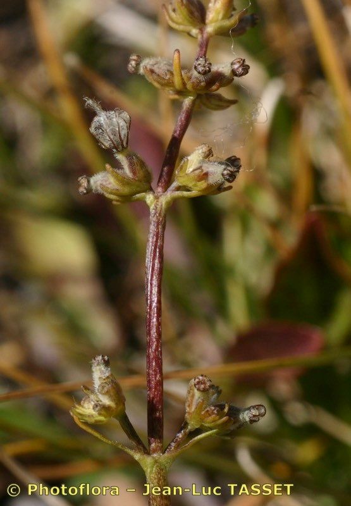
**So how far is the dried flower head at (215, 412) from the plant stem at (158, 274)?**
1.1 cm

